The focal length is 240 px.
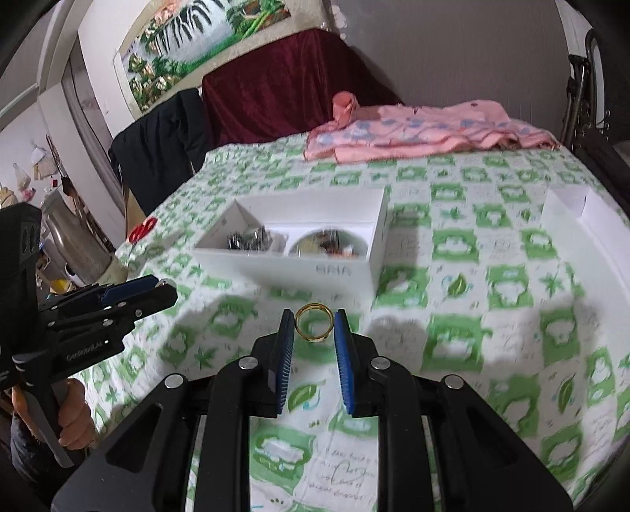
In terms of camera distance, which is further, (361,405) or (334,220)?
(334,220)

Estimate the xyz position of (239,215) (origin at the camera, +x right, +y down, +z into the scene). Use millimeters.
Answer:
(-93, -54, 296)

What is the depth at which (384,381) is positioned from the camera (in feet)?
0.228

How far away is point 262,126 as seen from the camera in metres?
0.603

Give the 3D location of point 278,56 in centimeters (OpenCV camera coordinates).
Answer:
(-8.4, -49.8, 44.3)

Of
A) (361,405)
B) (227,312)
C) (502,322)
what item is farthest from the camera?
(227,312)

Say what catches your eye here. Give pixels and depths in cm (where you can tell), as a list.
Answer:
- gold ring [314, 323]
- box lid [579, 213]
- white box [299, 272]: 18.9 cm

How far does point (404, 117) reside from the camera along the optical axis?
502 millimetres

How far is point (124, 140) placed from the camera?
0.715 meters

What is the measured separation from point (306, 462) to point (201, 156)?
0.937 m

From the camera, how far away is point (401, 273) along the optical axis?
0.192m

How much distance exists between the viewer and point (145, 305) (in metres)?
0.140

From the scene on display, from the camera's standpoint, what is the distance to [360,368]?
78mm

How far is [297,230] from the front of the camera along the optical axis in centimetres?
27.5

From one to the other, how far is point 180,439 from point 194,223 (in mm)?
390

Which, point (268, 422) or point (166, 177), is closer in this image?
point (268, 422)

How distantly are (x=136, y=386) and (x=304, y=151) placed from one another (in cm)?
44.3

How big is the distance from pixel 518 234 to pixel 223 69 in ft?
2.526
